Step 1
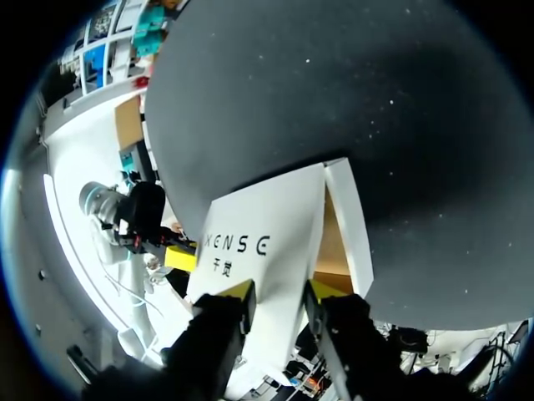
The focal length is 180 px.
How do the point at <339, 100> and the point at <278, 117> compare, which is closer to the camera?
The point at <339, 100>

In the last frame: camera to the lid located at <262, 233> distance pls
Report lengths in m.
0.148m

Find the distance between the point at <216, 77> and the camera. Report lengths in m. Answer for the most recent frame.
0.180m

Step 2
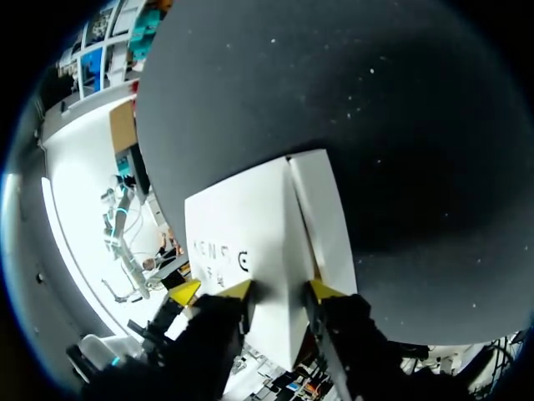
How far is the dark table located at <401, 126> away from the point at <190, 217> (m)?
0.240m

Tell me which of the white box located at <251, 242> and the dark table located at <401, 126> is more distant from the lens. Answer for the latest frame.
The white box

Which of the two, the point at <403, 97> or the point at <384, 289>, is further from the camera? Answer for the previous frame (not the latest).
The point at <384, 289>

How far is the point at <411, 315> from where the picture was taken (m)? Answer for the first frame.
0.153m

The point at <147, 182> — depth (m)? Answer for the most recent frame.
0.983m

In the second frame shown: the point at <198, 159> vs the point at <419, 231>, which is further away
The point at <198, 159>

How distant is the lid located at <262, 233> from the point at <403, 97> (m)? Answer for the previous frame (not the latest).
0.161m

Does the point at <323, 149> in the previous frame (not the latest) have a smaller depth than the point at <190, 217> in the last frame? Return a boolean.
True

